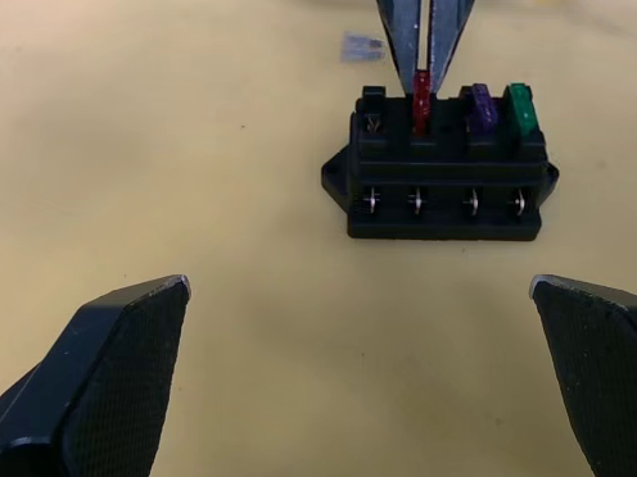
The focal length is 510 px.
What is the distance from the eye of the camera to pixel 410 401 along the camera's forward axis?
123mm

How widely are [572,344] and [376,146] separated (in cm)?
8.4

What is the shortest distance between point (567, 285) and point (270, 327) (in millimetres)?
78

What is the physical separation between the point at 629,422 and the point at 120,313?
0.075m

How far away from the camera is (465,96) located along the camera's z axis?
15.9 centimetres

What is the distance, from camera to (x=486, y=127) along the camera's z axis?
0.150 meters

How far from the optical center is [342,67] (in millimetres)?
219

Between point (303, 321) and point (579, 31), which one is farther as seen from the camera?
point (579, 31)

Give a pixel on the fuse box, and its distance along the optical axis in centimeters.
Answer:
(448, 176), 15.4 centimeters

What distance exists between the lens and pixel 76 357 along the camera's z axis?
0.208 ft

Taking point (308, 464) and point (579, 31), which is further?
point (579, 31)

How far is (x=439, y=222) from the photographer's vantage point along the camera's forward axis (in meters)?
0.158

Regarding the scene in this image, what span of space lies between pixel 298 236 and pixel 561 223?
0.284 ft

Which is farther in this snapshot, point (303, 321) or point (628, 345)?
point (303, 321)

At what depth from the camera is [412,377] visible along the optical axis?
5.04 inches

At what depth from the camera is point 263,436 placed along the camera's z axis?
11.8 cm

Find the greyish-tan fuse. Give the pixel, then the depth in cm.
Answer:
(361, 48), 22.7 cm

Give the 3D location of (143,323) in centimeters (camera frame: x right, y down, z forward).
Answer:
(-2.7, 1.3, 7.7)

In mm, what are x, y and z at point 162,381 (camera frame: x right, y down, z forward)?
(-28, 25, 88)
